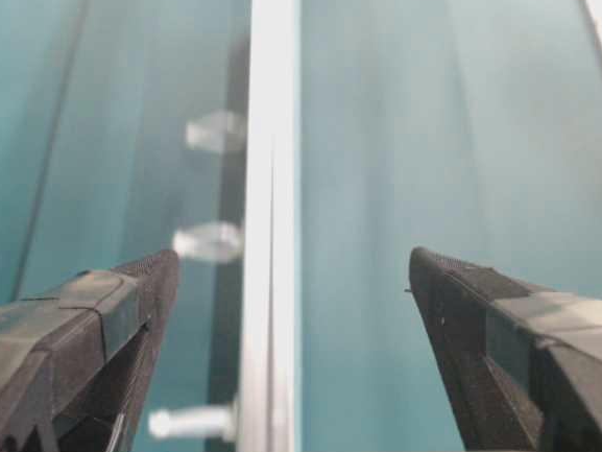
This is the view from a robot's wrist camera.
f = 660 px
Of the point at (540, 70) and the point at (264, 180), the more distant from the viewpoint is the point at (540, 70).
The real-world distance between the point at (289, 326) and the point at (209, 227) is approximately 115 millimetres.
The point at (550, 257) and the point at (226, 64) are 304 millimetres apart.
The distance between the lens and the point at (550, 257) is 488 millimetres.
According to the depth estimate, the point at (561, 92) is 585 millimetres from the camera.
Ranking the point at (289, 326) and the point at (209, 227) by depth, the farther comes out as the point at (209, 227).
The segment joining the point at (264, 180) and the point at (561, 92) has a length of 295 millimetres.
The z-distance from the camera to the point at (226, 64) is 564 millimetres.
